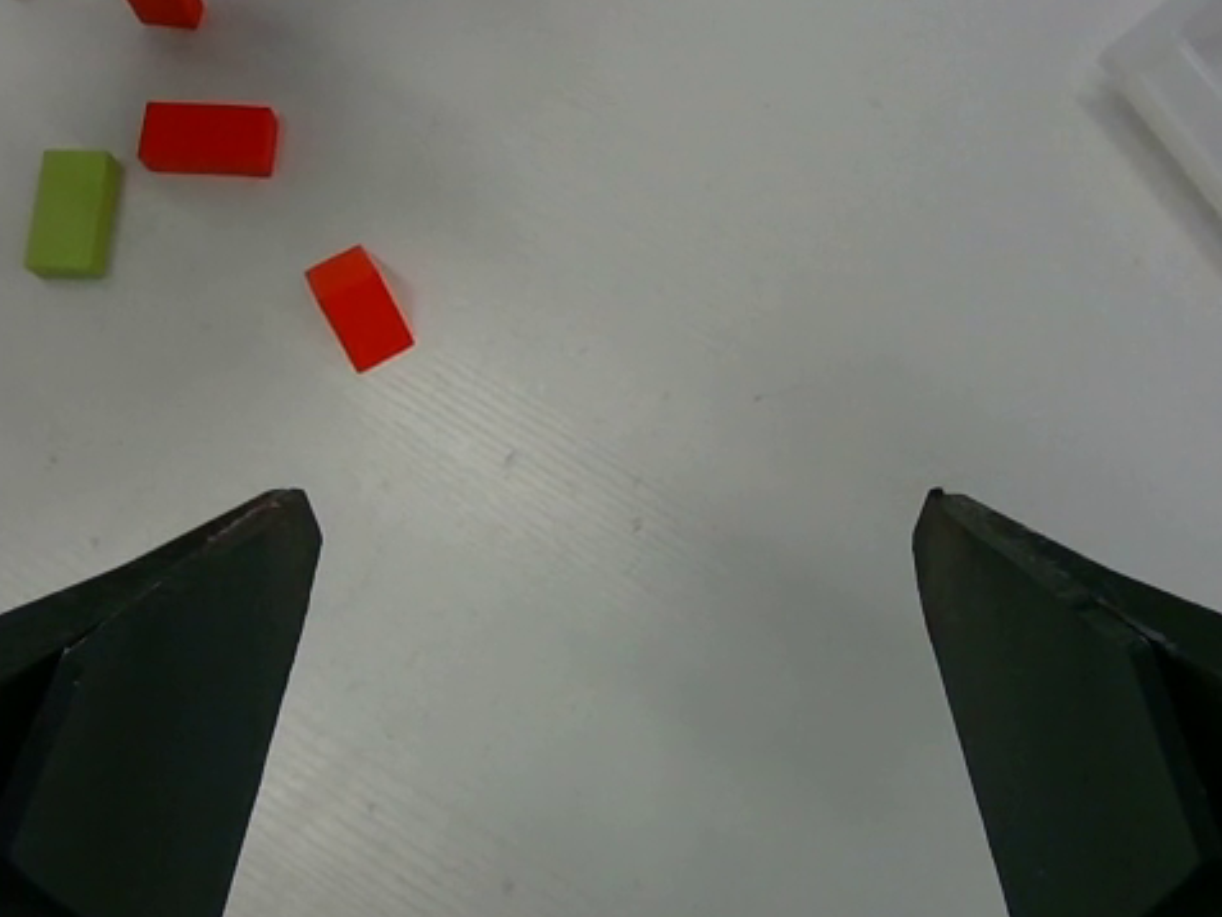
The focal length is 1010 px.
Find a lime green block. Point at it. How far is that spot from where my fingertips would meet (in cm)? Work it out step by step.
Where the fingertips would meet: pixel (608, 514), depth ≈ 14.9 cm
Lime green block: pixel (80, 185), depth ≈ 38.8 cm
Ahead = object depth − fingertip depth = 38.8 − 14.9 = 23.9 cm
Right of the fingertips ≈ -20.4 cm
Down from the fingertips ≈ -9.3 cm
Straight-line distance = √(ahead² + right² + down²) = √(23.9² + (-20.4)² + (-9.3)²) = 32.8 cm
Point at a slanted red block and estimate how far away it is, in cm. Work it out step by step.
Position in the image: (198, 139)
Edge pixels: (142, 135), (278, 142)
Size in the image = √((278 − 142)² + (142 − 135)²) = 136 px
Actual size ≈ 5.3 cm
Distance from the camera = focal length × actual size / size in the image = 1010 × 5.3 / 136 = 39.4 cm
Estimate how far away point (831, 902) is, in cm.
34.3
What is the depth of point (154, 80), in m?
0.415
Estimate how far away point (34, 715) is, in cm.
7.9
